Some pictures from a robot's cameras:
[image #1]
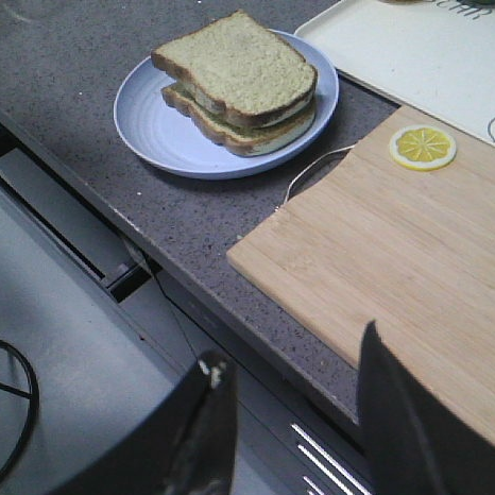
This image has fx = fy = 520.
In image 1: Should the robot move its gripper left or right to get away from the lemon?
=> Left.
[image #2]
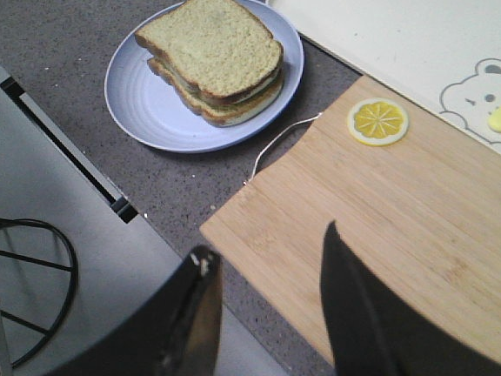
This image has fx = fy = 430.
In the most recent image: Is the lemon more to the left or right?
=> Right.
